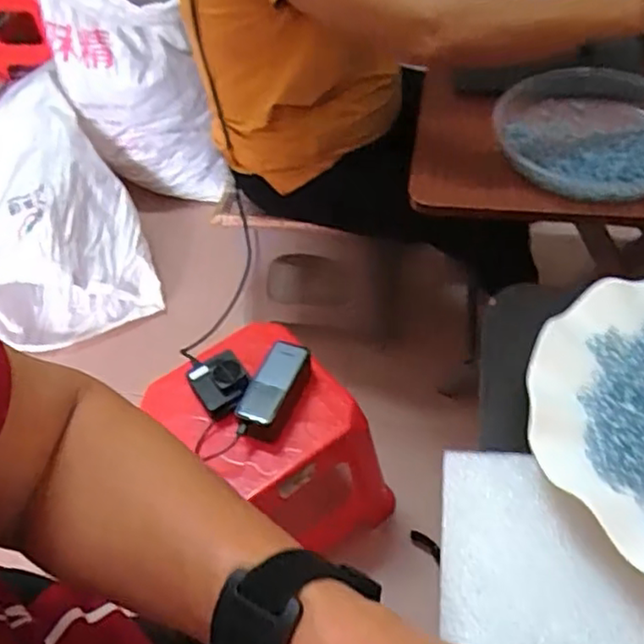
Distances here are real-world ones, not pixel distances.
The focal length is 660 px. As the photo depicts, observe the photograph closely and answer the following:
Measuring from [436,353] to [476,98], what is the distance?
48.1 cm

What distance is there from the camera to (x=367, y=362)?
1.222 m

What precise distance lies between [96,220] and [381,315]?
0.663 metres

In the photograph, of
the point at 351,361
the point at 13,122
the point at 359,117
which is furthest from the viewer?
the point at 13,122

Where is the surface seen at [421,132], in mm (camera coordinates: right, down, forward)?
(125, -237, 819)

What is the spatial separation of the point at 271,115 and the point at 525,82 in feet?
1.152

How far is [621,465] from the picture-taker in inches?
10.85

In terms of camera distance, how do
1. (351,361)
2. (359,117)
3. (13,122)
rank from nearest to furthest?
(359,117)
(351,361)
(13,122)

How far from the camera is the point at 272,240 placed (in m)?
1.115

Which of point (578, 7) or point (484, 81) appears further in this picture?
point (484, 81)

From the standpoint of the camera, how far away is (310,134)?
95.1cm

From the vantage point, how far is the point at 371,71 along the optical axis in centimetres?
88.8

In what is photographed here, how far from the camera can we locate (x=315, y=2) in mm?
777

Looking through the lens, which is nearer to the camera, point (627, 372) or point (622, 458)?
point (622, 458)

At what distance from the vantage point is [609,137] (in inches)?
30.06

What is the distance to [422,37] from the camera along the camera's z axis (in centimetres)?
71.9

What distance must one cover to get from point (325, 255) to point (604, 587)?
2.891 feet

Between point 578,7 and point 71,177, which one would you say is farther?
point 71,177

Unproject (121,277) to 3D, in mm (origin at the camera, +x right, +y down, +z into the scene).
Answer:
(-420, -94, 1383)

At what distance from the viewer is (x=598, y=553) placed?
0.266 m

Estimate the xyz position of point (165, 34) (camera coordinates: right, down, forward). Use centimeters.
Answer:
(-33.3, -61.2, 138.7)

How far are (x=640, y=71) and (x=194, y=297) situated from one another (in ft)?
3.459

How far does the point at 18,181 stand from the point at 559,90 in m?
1.189
